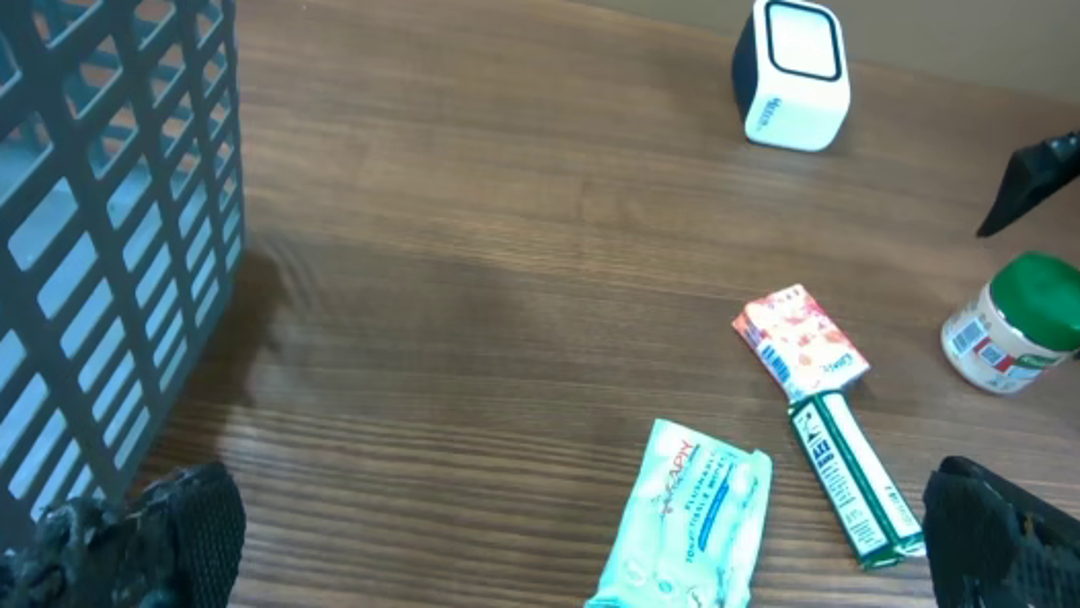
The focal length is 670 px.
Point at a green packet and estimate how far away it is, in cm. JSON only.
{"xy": [879, 522], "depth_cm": 35.6}
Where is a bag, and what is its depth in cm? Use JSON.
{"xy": [674, 584], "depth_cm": 30.7}
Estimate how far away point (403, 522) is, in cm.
32.9
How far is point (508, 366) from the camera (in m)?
0.40
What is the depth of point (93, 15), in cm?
17.7
